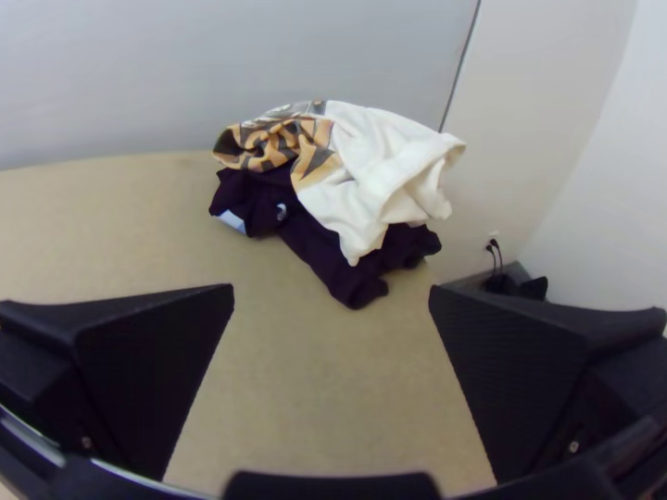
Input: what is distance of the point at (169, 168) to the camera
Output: 458 millimeters
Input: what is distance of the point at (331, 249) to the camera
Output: 344 millimeters
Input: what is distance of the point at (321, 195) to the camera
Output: 309 millimeters
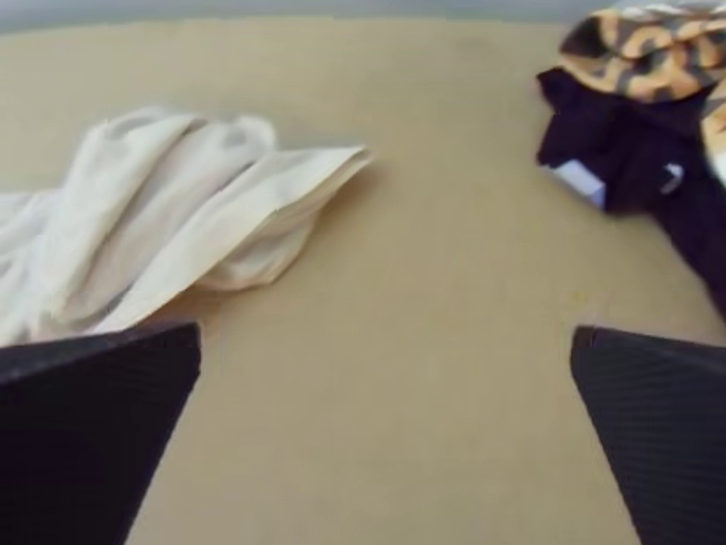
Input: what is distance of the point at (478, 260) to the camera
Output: 384 millimeters
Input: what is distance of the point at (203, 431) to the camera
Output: 333 millimeters
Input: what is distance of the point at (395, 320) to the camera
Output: 365 millimeters
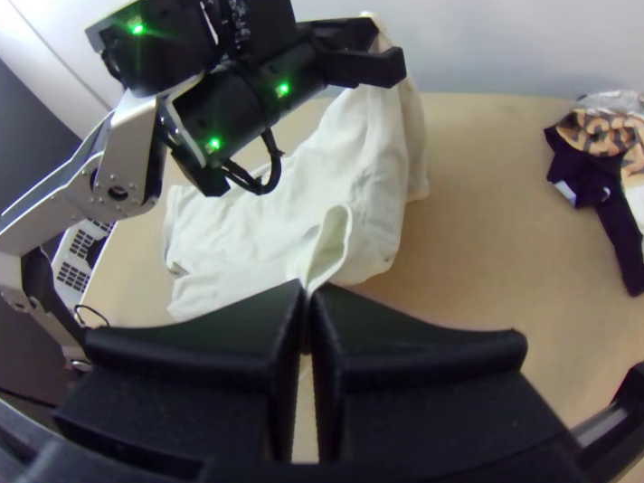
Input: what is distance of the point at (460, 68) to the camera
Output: 479 millimeters
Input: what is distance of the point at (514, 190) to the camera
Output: 378 millimeters
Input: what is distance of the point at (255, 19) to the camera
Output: 140 millimeters
